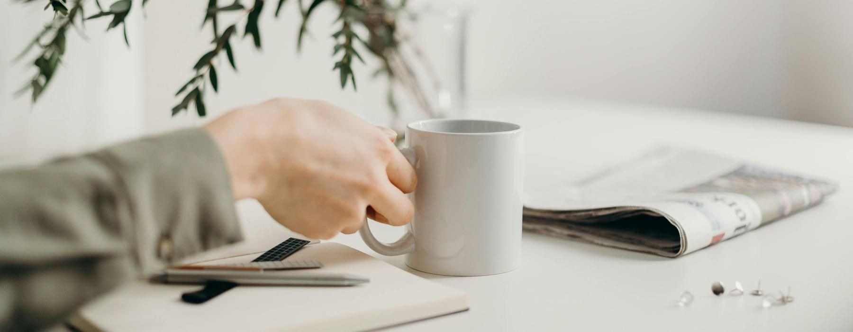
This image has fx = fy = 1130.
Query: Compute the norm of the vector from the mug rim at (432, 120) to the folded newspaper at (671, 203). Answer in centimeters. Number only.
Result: 21.0
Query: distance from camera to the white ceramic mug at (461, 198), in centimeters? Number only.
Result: 77.5
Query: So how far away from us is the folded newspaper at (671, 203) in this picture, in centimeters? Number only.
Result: 89.1
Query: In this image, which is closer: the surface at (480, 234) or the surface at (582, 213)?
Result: surface at (480, 234)
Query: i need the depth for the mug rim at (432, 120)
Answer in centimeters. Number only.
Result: 82.3
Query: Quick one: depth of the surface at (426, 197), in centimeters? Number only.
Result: 78.4
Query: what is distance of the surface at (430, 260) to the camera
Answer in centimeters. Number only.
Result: 79.5
